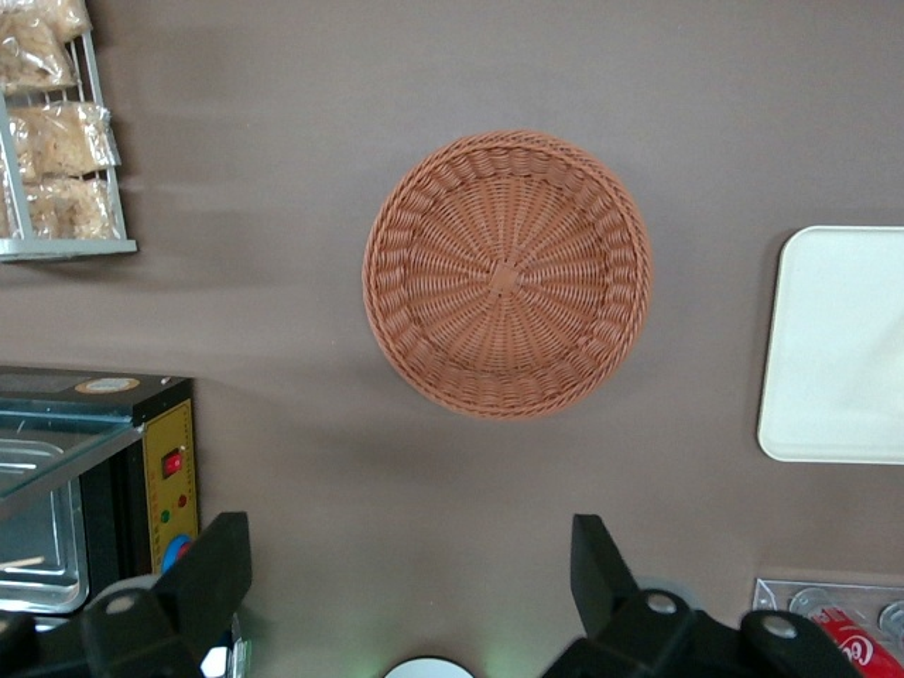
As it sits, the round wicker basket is 6.0 centimeters tall.
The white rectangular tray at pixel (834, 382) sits 61.4 centimeters from the camera.
